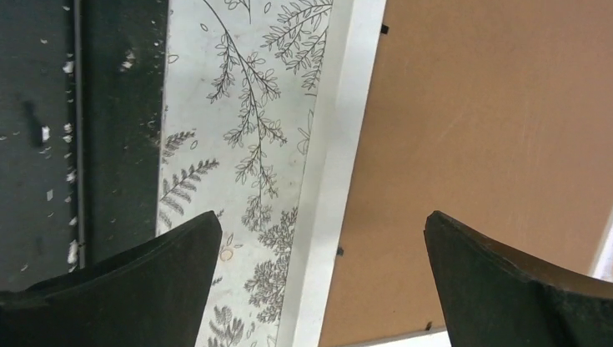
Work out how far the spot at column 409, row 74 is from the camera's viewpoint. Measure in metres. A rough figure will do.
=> 0.20 metres
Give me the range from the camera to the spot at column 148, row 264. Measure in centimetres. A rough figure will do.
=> 9 centimetres
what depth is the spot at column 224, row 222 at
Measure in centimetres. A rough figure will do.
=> 21 centimetres
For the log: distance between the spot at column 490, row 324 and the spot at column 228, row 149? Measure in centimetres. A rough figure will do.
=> 15 centimetres
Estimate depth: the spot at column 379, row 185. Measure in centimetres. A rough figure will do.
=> 22 centimetres
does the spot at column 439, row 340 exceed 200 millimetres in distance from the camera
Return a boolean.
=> true
